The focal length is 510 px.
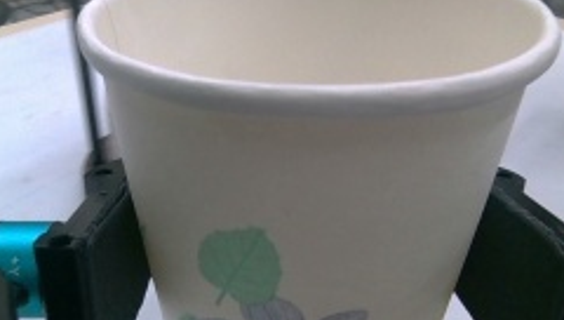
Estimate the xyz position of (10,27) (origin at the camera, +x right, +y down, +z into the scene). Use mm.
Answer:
(-252, -123, 464)

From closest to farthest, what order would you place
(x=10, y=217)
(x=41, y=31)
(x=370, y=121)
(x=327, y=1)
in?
(x=370, y=121) < (x=327, y=1) < (x=10, y=217) < (x=41, y=31)

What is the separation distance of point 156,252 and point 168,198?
0.052 feet

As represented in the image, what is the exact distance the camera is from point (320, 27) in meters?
0.121

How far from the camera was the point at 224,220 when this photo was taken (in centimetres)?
6.8

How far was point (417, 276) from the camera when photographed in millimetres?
76

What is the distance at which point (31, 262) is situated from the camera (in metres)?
0.078

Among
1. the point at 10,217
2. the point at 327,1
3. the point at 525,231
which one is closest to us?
the point at 525,231

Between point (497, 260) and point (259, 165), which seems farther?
point (497, 260)

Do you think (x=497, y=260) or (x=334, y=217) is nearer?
(x=334, y=217)

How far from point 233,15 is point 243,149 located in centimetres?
6.2

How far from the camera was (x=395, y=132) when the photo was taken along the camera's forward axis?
0.060m

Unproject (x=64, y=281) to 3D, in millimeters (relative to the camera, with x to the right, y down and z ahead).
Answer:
(-33, 18, 73)

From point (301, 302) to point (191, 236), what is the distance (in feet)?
0.062

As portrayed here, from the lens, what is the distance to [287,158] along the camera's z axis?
61 millimetres

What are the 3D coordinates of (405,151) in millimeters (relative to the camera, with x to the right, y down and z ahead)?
(15, -1, 62)

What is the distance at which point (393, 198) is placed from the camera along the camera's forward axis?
6.6 cm

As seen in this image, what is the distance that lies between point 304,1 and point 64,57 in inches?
13.27

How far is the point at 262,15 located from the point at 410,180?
6.7cm

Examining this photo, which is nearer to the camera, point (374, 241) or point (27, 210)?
point (374, 241)

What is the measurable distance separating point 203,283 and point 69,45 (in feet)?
1.299

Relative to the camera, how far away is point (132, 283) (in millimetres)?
88

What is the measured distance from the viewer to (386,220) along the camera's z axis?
67mm
